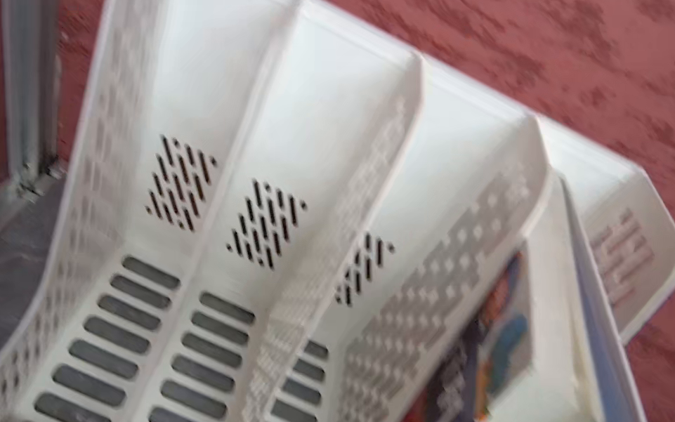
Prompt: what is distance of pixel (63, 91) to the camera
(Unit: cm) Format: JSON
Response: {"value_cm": 44.3}

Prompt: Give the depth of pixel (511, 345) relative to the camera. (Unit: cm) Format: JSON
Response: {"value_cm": 23.5}

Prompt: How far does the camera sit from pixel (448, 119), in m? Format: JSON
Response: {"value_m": 0.333}

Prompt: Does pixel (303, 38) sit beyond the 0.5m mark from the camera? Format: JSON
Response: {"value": false}

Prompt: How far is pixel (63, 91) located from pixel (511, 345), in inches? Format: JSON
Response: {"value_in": 17.5}

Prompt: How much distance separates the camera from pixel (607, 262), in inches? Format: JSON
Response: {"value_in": 13.0}

